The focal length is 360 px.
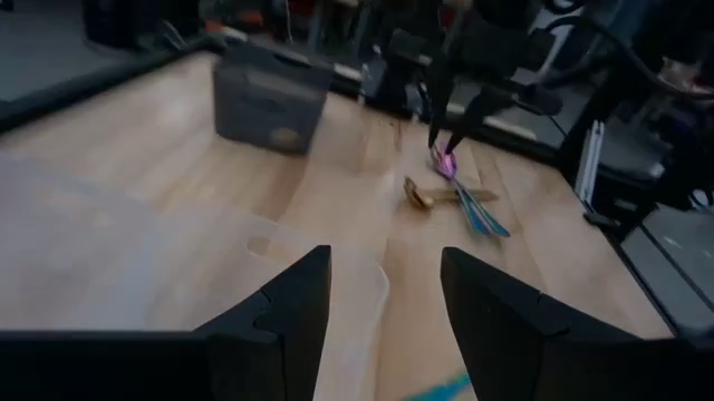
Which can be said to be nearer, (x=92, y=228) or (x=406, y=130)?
(x=92, y=228)

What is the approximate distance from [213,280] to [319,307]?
22.3 centimetres

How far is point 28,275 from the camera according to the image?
0.238 m

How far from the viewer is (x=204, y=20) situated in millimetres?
2738

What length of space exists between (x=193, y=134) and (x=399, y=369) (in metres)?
0.357

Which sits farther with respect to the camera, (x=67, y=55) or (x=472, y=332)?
(x=67, y=55)

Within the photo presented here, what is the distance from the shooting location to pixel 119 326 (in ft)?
0.754

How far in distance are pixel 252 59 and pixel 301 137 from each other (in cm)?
24.9

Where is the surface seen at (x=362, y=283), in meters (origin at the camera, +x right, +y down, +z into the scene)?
(0.002, 0.071, 0.324)

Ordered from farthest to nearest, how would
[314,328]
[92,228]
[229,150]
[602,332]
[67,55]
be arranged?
[67,55], [229,150], [92,228], [314,328], [602,332]

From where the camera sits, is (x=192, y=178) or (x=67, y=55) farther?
(x=67, y=55)

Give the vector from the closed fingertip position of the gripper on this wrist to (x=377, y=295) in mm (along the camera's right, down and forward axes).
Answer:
(6, 61, 207)

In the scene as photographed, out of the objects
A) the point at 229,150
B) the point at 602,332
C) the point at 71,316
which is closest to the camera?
the point at 602,332

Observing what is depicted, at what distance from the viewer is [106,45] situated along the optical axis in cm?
276.8

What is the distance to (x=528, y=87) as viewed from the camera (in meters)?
0.351

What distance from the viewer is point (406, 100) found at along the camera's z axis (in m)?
0.695

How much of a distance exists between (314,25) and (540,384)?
11.145 ft

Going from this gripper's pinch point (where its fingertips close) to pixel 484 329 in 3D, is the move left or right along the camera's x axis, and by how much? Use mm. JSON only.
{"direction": "right", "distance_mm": 18}

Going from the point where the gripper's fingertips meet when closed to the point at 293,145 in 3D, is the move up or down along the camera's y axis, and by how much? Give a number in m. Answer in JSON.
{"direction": "up", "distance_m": 0.094}

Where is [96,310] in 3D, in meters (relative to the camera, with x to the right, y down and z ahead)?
(-0.172, 0.069, 0.233)

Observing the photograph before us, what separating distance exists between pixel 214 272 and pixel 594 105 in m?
0.705

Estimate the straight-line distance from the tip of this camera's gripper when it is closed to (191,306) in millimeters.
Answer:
203

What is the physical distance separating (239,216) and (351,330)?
154 mm

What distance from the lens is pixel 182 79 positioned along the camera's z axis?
55.2 cm

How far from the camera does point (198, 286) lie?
0.271m

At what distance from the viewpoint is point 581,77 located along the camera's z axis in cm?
65.3

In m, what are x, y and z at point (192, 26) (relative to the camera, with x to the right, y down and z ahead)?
(-1.287, -1.377, 2.760)
